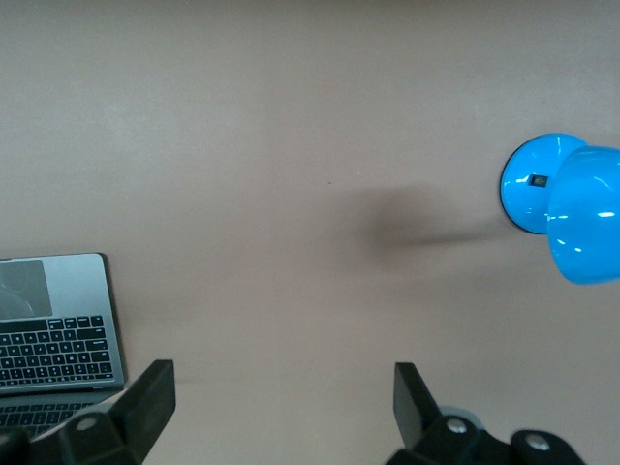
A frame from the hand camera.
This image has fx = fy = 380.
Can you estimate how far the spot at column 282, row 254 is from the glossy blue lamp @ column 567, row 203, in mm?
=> 348
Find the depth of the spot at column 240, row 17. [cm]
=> 47.9
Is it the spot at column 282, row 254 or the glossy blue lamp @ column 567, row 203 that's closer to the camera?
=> glossy blue lamp @ column 567, row 203
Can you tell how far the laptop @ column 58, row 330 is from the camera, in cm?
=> 54.3
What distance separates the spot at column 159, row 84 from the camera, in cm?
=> 49.1
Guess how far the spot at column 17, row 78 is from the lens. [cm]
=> 48.7
